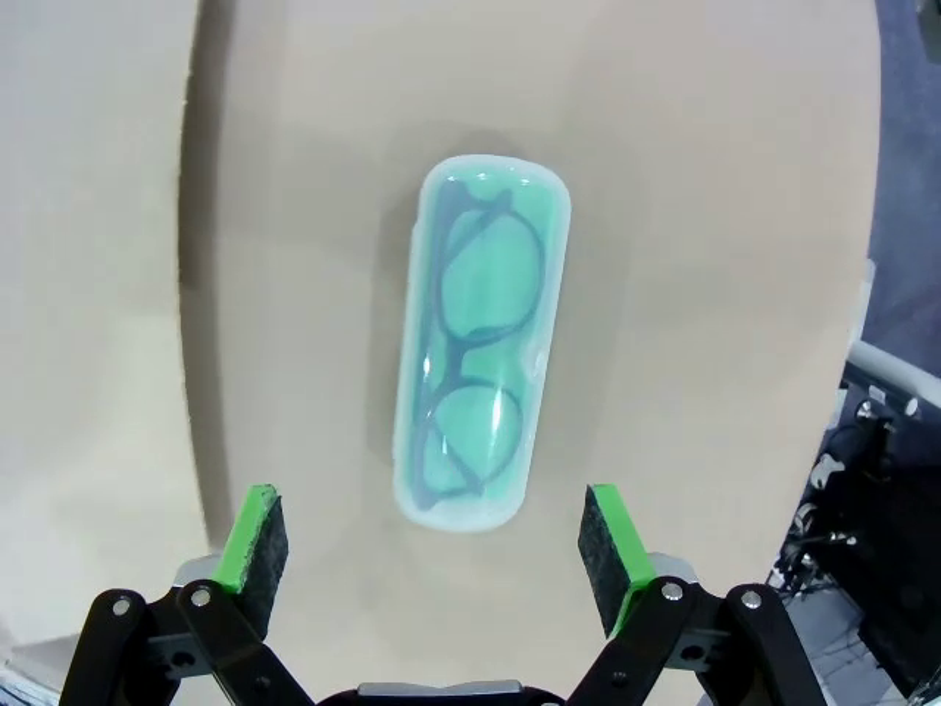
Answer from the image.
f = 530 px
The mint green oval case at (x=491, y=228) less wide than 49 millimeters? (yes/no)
No
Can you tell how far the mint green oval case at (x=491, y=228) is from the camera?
Around 20.5 centimeters
